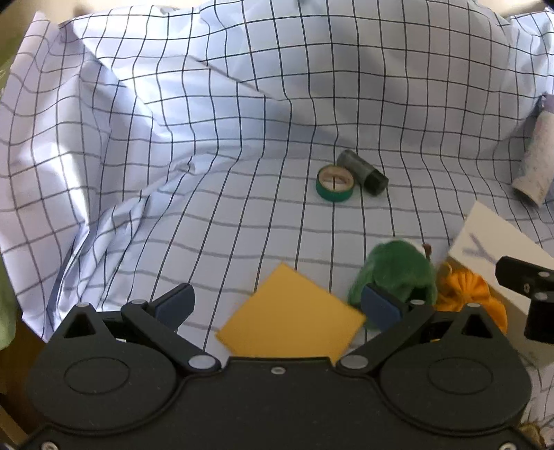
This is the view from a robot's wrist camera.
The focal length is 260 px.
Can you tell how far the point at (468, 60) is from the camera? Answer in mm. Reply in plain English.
In camera coordinates, the point at (468, 60) has a depth of 225 mm.
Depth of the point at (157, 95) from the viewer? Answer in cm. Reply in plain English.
The point at (157, 95) lies at roughly 27.6 cm from the camera.
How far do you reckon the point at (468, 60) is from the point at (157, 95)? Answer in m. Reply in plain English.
Going straight from the point at (468, 60) to the point at (157, 95) covers 0.423 m.
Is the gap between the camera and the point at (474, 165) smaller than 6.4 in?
no
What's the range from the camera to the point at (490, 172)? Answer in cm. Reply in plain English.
Seen from the camera, the point at (490, 172) lies at a depth of 30.4 cm.
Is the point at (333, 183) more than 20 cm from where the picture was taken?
yes
